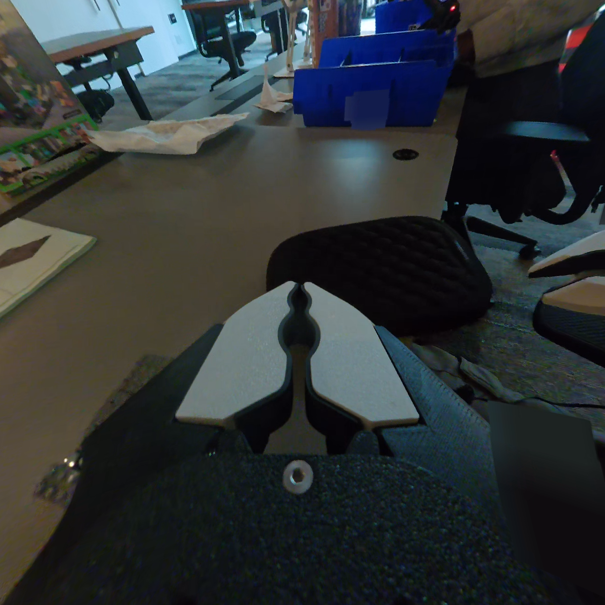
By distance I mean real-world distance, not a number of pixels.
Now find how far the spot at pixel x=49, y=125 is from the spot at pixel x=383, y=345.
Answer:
I'd say 0.650 m.
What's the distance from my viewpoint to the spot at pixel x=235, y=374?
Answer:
0.075 m or so.
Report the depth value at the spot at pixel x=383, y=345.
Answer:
Around 0.086 m.
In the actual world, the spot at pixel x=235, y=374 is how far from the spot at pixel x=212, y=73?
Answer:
My estimate is 5.281 m.
